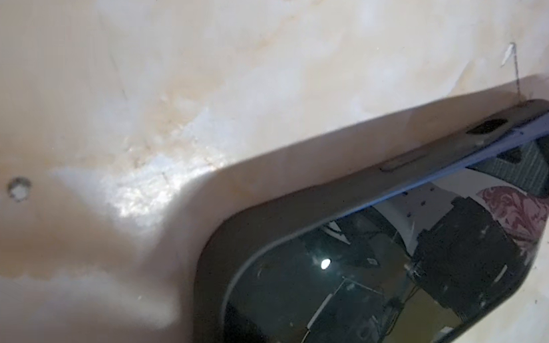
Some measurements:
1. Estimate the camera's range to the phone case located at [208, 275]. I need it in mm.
I'd estimate 90 mm.
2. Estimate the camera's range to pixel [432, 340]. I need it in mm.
I'd estimate 152 mm.
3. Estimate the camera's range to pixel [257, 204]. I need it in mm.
I'd estimate 97 mm.
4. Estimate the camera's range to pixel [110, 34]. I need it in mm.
I'd estimate 64 mm.
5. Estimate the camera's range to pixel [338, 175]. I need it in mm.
I'd estimate 112 mm.
